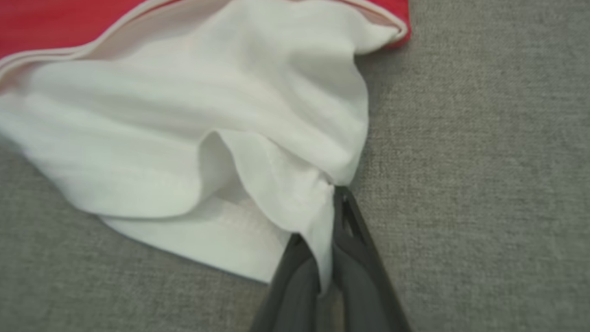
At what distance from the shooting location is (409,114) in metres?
0.105

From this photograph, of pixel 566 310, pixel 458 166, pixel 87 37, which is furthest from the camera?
pixel 87 37

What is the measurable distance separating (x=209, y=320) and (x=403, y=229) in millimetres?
59

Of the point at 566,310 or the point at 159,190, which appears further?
the point at 159,190

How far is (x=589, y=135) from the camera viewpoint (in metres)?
0.092

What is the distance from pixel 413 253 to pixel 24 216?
0.129 m

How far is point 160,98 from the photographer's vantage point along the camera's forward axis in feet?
0.326

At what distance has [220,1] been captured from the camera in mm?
111

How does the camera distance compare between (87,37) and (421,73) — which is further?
(87,37)

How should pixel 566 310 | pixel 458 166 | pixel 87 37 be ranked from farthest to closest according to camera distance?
pixel 87 37, pixel 458 166, pixel 566 310

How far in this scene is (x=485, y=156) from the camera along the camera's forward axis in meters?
0.094

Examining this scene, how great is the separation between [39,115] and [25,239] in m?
0.042

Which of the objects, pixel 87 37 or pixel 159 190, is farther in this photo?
pixel 87 37

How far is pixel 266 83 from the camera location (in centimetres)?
9.5

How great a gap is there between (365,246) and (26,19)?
199 millimetres

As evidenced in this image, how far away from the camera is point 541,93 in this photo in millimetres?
102

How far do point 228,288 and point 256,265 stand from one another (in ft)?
0.033

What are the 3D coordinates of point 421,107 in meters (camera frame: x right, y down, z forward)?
(0.043, -0.020, 0.106)

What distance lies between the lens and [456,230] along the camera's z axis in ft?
0.283

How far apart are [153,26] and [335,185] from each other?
0.282 ft

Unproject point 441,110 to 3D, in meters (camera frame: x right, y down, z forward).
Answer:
(0.050, -0.019, 0.104)

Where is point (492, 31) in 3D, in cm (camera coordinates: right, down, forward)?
(7.7, -5.3, 11.9)

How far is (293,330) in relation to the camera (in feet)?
0.201
